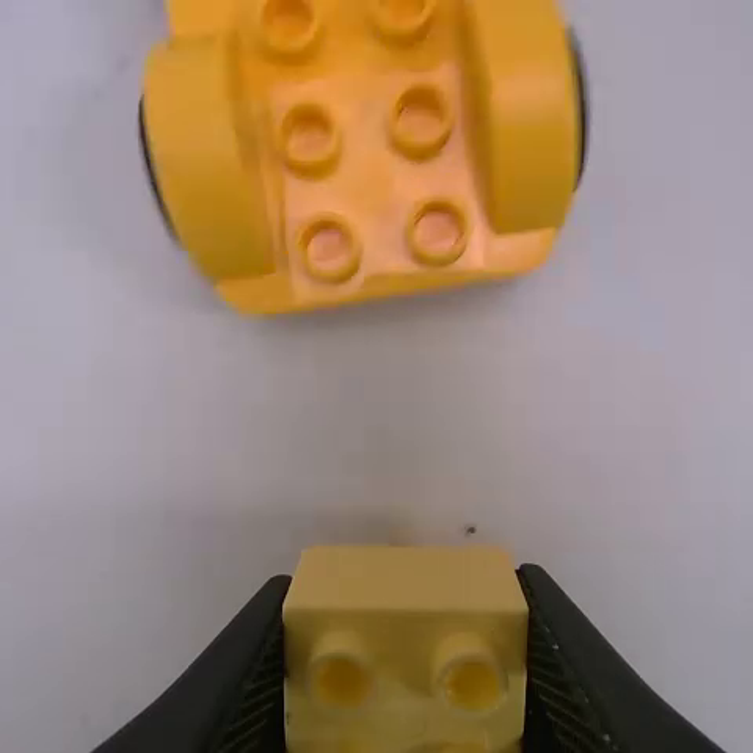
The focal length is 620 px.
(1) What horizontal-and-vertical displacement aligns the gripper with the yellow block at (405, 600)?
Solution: The offset is 0.0 cm to the left and 1.2 cm up.
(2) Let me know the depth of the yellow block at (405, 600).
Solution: The yellow block at (405, 600) sits about 8.0 cm away.
